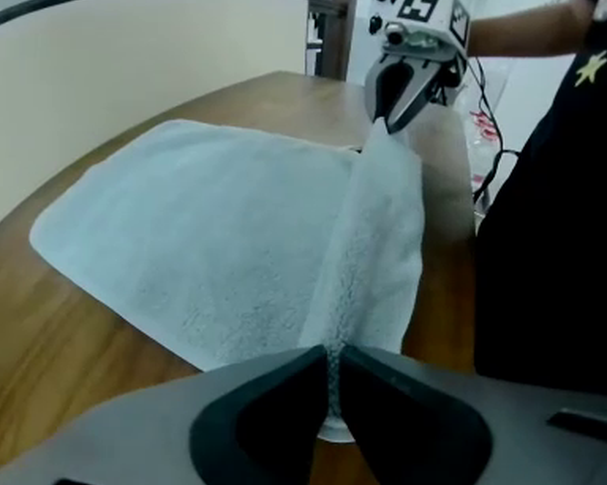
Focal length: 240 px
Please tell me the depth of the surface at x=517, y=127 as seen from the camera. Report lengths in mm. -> 1458 millimeters.
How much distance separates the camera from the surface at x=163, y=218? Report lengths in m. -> 0.233 meters.
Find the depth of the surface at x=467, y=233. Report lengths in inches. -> 9.3 inches.
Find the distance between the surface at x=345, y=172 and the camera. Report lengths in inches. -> 11.4 inches.
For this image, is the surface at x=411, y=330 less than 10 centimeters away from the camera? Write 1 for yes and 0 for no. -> 0
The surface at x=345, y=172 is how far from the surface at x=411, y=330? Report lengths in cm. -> 20.1 centimeters.
